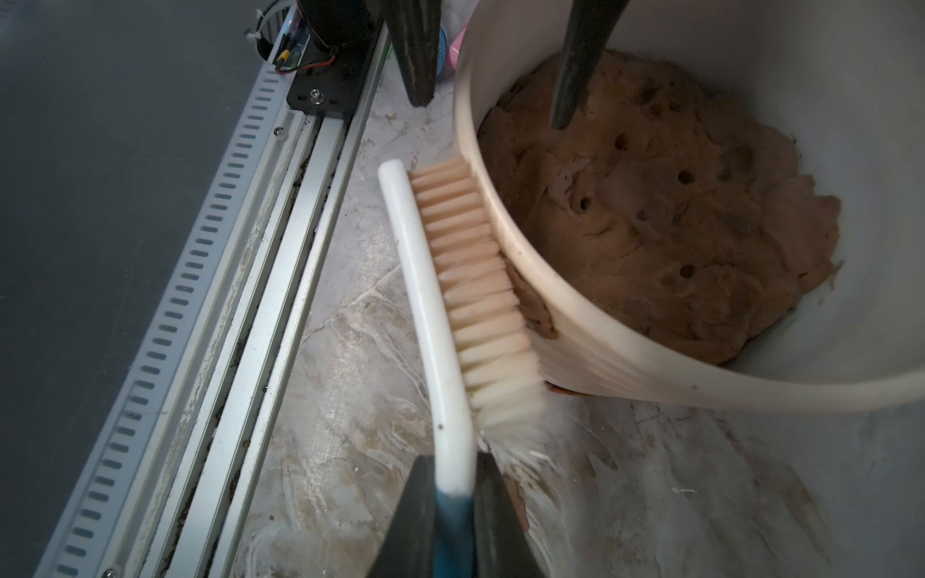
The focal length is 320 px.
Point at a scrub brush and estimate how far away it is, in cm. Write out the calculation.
Pixel: (486, 386)
Opposite edges: (424, 369), (536, 354)
Apparent span = sqrt((536 - 424)**2 + (369 - 354)**2) = 113 px
True span ~ 3.0 cm
Distance from the camera = focal length * true span / apparent span = 320 * 3.0 / 113 = 8.5 cm
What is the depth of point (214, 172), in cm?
31.9
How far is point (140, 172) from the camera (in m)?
0.322
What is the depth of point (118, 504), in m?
0.239
